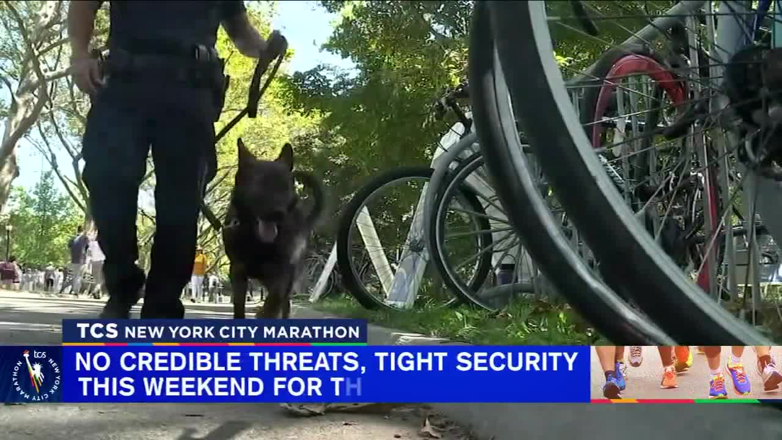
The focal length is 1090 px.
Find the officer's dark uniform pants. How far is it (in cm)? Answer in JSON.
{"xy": [175, 184], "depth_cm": 451.6}
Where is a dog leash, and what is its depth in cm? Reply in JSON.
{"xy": [251, 102], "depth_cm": 462.9}
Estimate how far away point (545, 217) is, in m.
4.501
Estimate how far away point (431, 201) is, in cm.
505.7
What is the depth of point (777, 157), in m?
5.060
